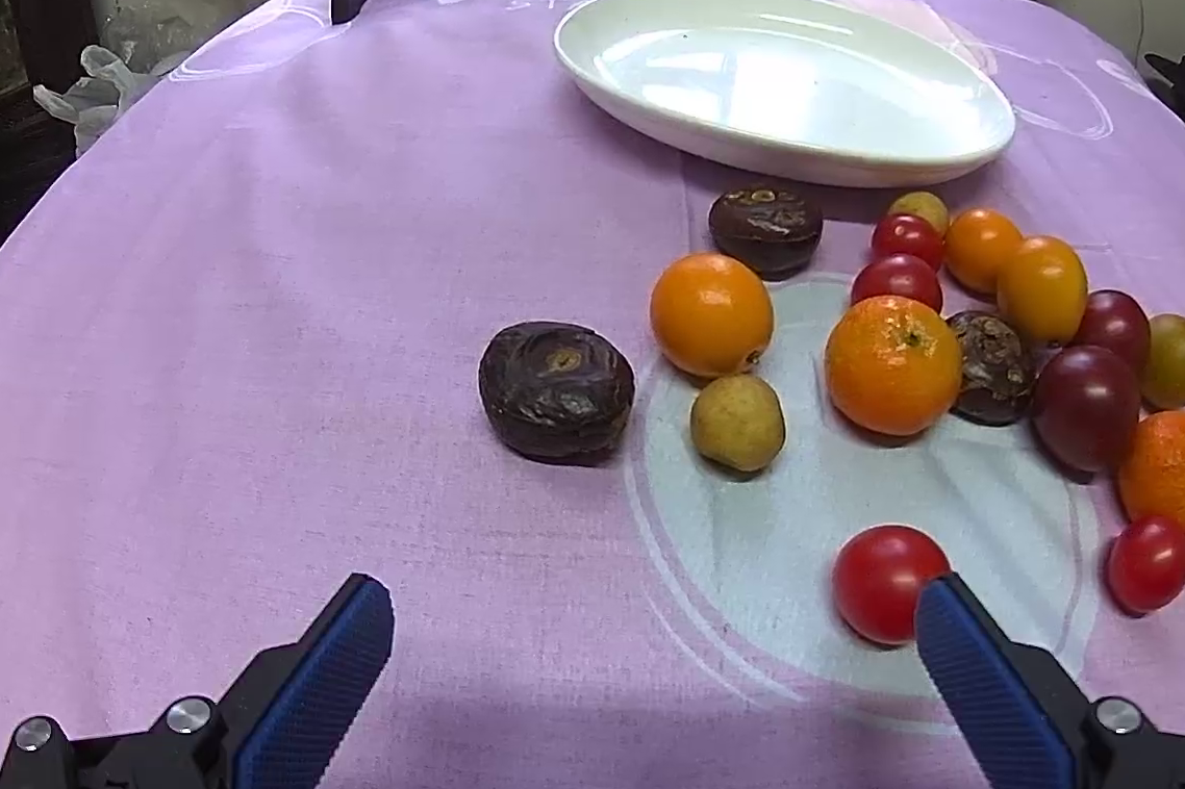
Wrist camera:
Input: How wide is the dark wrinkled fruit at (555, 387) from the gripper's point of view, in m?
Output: I'd estimate 0.043 m.
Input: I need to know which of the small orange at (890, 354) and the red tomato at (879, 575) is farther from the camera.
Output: The small orange is further away.
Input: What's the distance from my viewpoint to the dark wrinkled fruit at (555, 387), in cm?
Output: About 17.2 cm from the camera.
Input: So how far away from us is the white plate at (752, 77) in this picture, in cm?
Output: It's roughly 33.7 cm from the lens.
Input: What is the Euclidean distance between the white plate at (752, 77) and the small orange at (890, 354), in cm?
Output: Around 24.0 cm.
